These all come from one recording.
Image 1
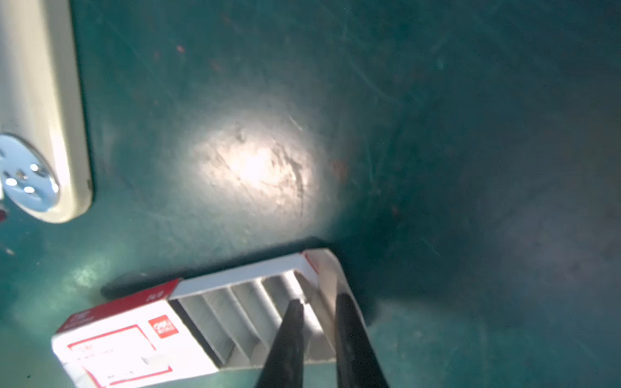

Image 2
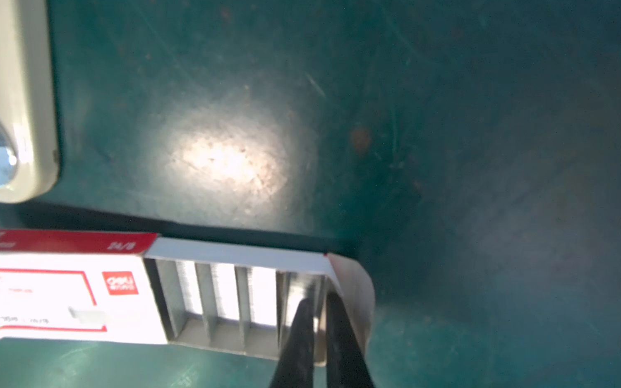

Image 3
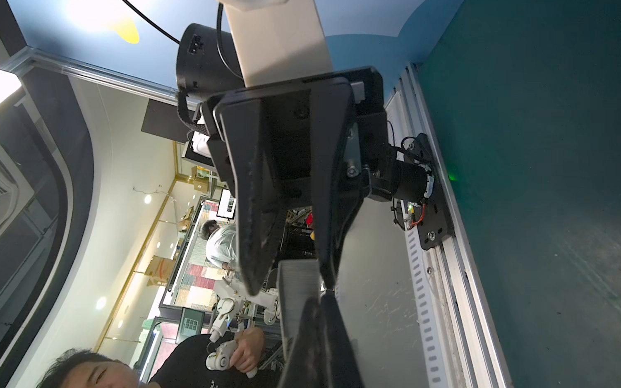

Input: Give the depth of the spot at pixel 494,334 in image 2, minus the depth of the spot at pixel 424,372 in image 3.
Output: -34.1 centimetres
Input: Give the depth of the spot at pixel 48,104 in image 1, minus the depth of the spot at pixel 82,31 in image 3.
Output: -56.9 centimetres
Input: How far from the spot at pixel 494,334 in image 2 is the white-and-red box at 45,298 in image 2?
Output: About 14.0 centimetres
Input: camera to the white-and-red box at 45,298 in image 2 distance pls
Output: About 9.1 centimetres
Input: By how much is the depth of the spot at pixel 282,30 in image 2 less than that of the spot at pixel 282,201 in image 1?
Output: 2.9 centimetres
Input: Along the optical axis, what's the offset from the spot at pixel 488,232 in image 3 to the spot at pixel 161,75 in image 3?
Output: About 37.7 centimetres
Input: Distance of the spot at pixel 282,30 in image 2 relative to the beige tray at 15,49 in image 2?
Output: About 6.7 centimetres
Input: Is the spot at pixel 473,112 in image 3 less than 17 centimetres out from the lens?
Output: No
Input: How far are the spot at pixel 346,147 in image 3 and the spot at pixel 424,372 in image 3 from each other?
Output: About 42.4 centimetres
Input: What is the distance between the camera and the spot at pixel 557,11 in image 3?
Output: About 30.2 centimetres
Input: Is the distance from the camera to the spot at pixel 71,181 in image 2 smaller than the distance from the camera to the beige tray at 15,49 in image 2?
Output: No
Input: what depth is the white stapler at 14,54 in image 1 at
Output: About 7.4 centimetres
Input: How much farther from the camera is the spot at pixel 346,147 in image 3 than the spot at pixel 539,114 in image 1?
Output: 7.4 centimetres
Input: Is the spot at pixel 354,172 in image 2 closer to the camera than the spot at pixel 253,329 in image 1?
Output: Yes
